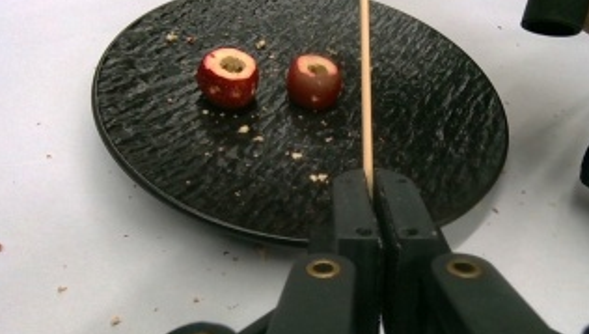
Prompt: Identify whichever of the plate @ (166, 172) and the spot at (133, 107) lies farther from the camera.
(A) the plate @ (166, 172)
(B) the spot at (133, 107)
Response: B

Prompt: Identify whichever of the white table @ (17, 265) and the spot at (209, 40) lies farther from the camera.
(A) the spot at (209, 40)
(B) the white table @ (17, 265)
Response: A

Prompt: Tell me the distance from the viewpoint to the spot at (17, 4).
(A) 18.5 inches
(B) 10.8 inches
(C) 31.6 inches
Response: B

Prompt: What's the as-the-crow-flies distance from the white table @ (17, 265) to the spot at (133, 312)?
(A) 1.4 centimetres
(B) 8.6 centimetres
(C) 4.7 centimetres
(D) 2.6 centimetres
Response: C

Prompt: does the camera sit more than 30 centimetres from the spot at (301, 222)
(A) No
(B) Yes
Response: A

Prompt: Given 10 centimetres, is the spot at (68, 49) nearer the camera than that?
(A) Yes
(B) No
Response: B

